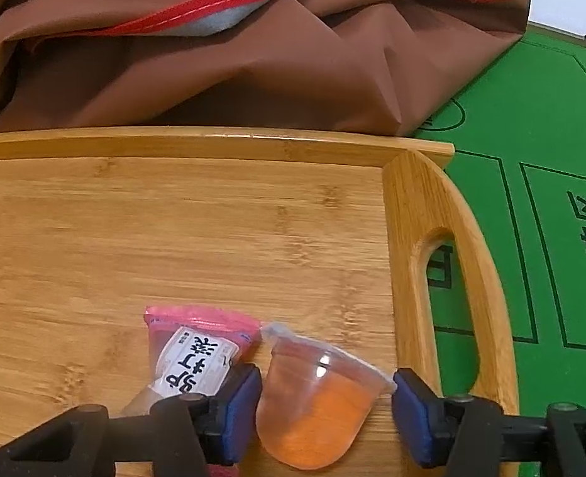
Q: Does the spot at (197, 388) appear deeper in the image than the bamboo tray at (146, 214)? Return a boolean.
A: False
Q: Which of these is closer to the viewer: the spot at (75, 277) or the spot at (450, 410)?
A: The spot at (450, 410).
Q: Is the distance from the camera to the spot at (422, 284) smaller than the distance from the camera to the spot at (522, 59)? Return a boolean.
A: True
